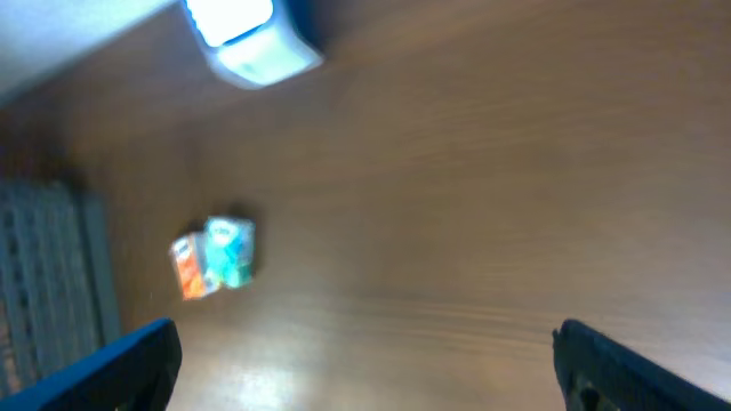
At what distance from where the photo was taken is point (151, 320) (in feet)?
1.845

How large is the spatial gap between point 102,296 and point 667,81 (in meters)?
0.745

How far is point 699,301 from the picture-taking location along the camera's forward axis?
0.255m

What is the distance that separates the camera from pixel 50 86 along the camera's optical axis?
2.118 feet

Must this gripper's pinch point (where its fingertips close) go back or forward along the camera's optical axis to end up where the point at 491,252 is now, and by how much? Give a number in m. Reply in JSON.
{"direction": "forward", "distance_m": 0.223}

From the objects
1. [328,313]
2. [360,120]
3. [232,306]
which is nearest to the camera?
[360,120]

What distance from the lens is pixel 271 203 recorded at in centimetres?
42.9

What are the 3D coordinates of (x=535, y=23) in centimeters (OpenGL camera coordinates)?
(13.5, 14.2, -28.8)

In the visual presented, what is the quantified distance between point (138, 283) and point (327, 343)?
34.7 cm

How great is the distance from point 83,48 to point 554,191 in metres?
0.688

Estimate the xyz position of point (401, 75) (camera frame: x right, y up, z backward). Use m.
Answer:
(0.036, 0.119, -0.343)

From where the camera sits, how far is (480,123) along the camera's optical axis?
31.3 cm

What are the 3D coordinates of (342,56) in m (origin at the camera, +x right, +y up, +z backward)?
(-0.020, 0.148, -0.370)

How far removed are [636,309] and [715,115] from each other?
0.470 ft

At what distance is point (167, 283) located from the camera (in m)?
0.535

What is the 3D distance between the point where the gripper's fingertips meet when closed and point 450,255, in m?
0.254

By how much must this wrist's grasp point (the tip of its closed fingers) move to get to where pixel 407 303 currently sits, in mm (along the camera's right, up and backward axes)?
(44, -61, -265)

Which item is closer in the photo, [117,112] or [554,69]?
[554,69]

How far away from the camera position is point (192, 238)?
18.28 inches

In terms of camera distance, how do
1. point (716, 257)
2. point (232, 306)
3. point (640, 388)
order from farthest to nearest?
point (232, 306), point (716, 257), point (640, 388)

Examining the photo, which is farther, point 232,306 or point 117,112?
point 117,112

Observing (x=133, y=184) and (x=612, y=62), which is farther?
(x=133, y=184)

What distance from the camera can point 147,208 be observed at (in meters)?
0.542

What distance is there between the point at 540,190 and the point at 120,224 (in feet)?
1.957

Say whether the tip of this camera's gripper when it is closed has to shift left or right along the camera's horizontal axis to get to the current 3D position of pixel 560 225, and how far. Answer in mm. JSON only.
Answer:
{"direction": "right", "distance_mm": 157}

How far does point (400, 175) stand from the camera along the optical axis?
1.154ft

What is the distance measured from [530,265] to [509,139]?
105mm
